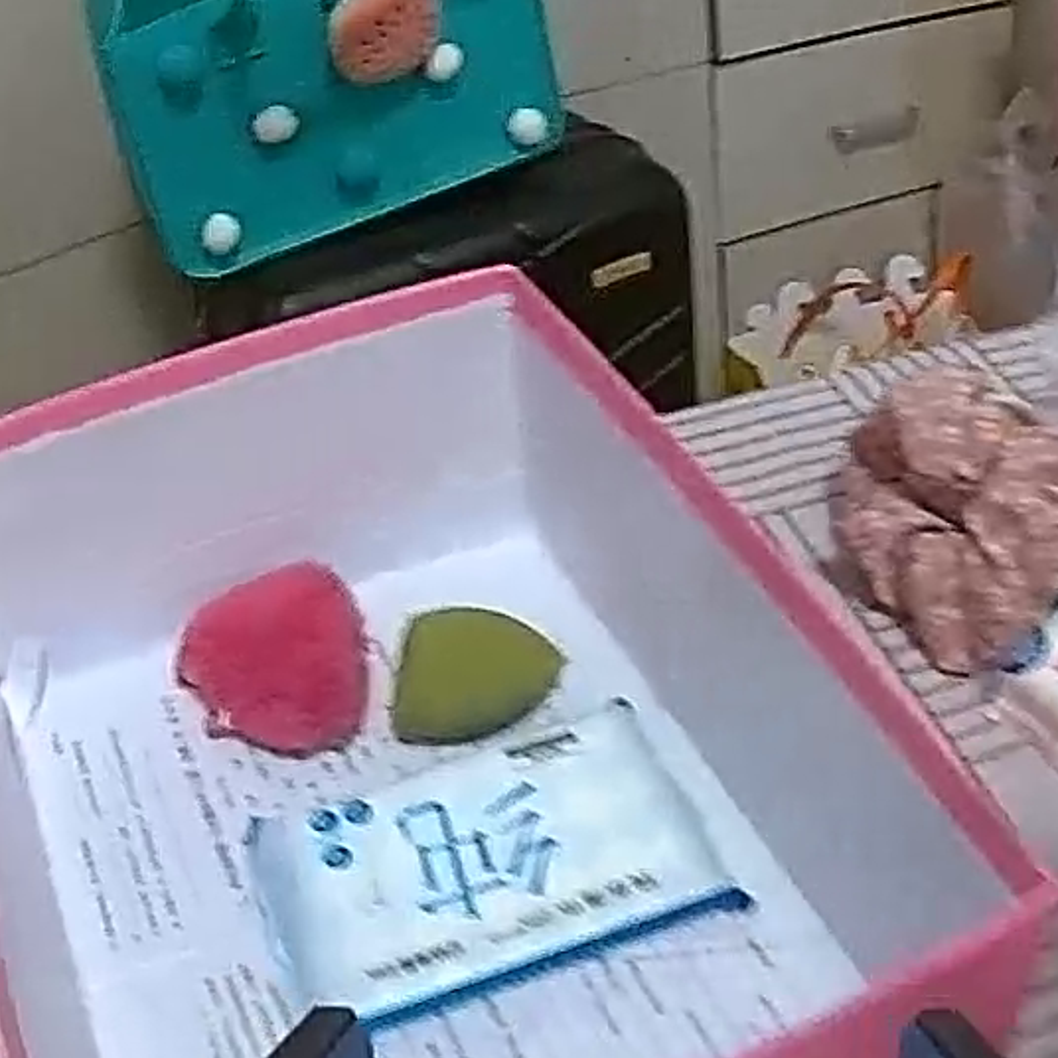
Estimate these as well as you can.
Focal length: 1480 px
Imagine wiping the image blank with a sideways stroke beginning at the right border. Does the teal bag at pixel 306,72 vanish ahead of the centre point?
no
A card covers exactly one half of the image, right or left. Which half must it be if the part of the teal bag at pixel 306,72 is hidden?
left
